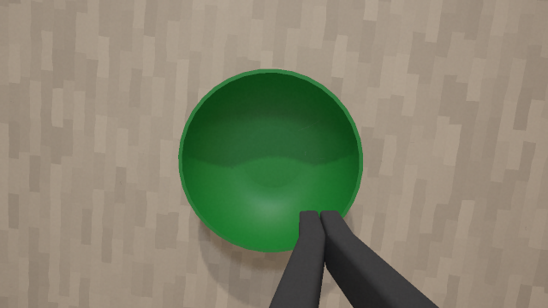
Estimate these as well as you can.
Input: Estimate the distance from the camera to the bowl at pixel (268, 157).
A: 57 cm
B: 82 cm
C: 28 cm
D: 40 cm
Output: C
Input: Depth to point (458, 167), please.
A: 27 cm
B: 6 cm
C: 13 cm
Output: A
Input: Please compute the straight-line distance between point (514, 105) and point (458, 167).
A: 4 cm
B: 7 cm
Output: B
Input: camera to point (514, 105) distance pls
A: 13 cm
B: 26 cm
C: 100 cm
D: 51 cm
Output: B
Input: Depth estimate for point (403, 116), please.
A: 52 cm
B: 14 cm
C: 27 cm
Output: C
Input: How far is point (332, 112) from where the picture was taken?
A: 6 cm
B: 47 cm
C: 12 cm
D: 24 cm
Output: D
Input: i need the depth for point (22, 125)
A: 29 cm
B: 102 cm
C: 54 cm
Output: A
